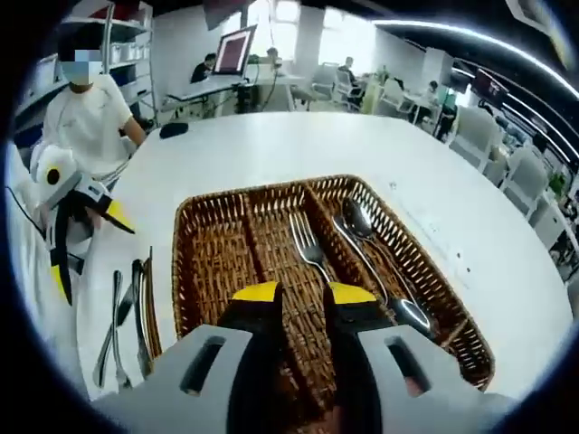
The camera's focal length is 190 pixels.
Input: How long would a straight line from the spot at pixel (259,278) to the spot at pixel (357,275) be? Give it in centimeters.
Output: Looks like 10.2 cm.
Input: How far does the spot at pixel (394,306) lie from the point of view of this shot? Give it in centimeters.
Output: It's about 15.8 cm away.
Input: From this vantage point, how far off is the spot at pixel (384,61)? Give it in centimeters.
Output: It's 310.6 cm away.
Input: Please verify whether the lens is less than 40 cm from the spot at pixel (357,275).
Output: Yes
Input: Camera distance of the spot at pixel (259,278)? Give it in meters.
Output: I'd say 0.191 m.
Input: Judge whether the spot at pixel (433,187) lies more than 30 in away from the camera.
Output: No
